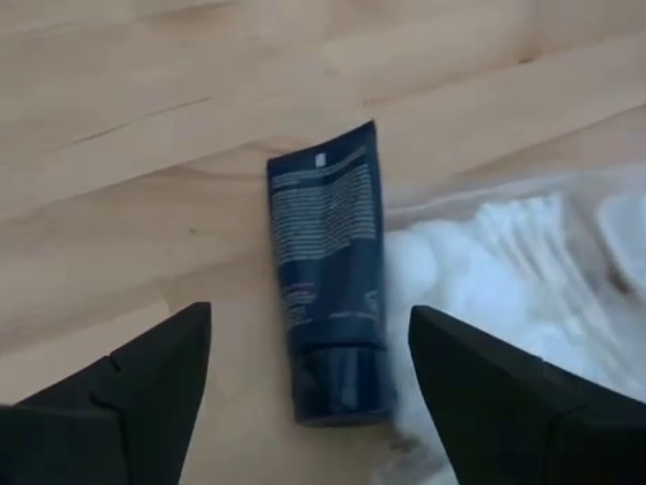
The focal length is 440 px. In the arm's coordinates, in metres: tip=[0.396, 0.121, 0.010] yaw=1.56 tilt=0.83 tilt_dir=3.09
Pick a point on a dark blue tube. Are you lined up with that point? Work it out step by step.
Dark blue tube: pixel (325, 275)
Spot straight below the gripper: (314, 325)
Error right in the image ~ 0.003 m
Error up in the image ~ 0.015 m
Image right, in the arm's axes = (cos(yaw), sin(yaw)) = (cos(1.56), sin(1.56)) = (0.011, 1.000)
Image up, in the arm's axes = (-sin(yaw), cos(yaw)) = (-1.000, 0.011)
Move = error right * image right + error up * image up = 0.003 * (0.011, 1.000) + 0.015 * (-1.000, 0.011) = (-0.015, 0.003) m
New position = tip + move = (0.396, 0.121) + (-0.015, 0.003) = (0.381, 0.124) m
Distance to move = sqrt((-0.015)**2 + 0.003**2) = 0.015 m
Lined up (within 0.02 m)? 0.015 < 0.02, so yes
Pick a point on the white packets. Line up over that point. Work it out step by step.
White packets: pixel (524, 282)
Spot straight below the gripper: (314, 325)
Error right in the image ~ 0.063 m
Error up in the image ~ 0.014 m
Image right, in the arm's axes = (cos(yaw), sin(yaw)) = (cos(1.56), sin(1.56)) = (0.011, 1.000)
Image up, in the arm's axes = (-sin(yaw), cos(yaw)) = (-1.000, 0.011)
Move = error right * image right + error up * image up = 0.063 * (0.011, 1.000) + 0.014 * (-1.000, 0.011) = (-0.013, 0.063) m
New position = tip + move = (0.396, 0.121) + (-0.013, 0.063) = (0.383, 0.184) m
Distance to move = sqrt((-0.013)**2 + 0.063**2) = 0.064 m
Already lined up (within 0.02 m)? 0.064 >= 0.02, so no
